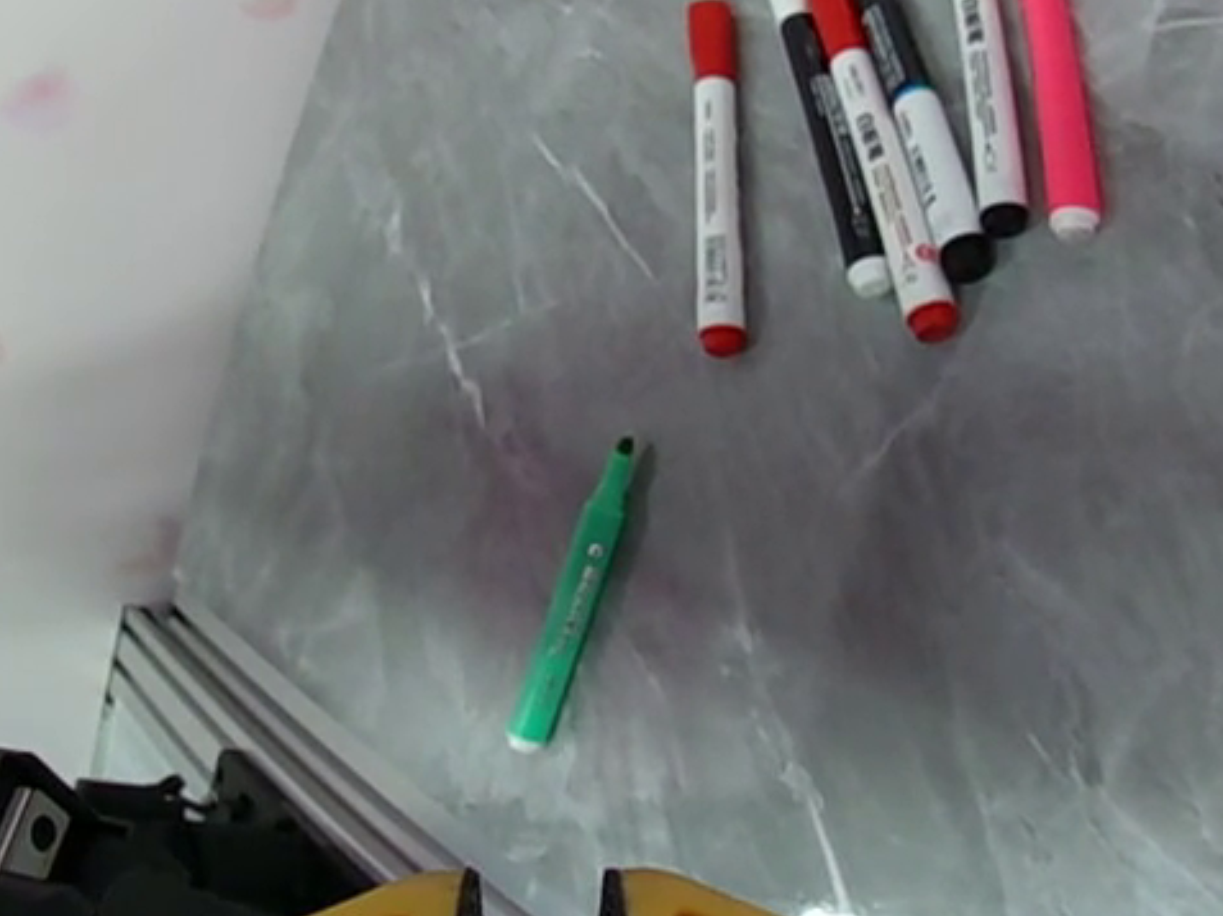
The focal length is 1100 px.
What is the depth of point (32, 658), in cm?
69.6
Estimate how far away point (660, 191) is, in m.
0.423
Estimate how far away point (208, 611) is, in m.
0.635
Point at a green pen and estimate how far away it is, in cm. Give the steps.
Pixel: (573, 606)
Edge pixels: (526, 751), (629, 436)
Apparent size = √((629 − 526)² + (751 − 436)²) = 331 px
Real size ≈ 12.3 cm
Depth = focal length × real size ÷ apparent size = 1100 × 12.3 ÷ 331 = 40.9 cm
